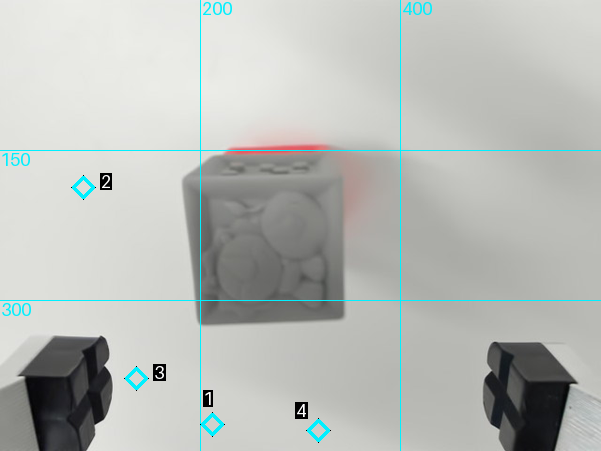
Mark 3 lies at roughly 30 cm from the camera.
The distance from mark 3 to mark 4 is 12 cm.
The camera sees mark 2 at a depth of 27 cm.
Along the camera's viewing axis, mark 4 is 31 cm out.
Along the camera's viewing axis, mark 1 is 31 cm out.
